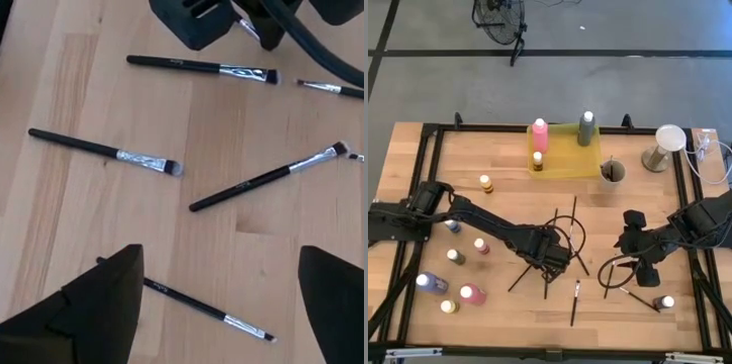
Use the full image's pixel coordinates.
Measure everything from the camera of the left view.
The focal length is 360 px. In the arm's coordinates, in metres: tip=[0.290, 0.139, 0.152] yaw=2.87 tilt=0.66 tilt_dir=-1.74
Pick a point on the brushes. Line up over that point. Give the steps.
Brushes: at (125, 153)
Spot straight below the gripper: (224, 289)
Error right in the picture ~ -0.079 m
Error up in the picture ~ 0.108 m
Picture right, in the arm's axes = (cos(yaw), sin(yaw)) = (cos(2.87), sin(2.87)) = (-0.963, 0.268)
Picture up, in the arm's axes = (-sin(yaw), cos(yaw)) = (-0.268, -0.963)
Move = error right * picture right + error up * picture up = -0.079 * (-0.963, 0.268) + 0.108 * (-0.268, -0.963) = (0.047, -0.125) m
Goal = tip + move = (0.290, 0.139) + (0.047, -0.125) = (0.337, 0.014) m
Distance to move = sqrt(0.047**2 + (-0.125)**2) = 0.134 m
Lined up to begin with (within 0.02 m)? 0.134 >= 0.02, so no
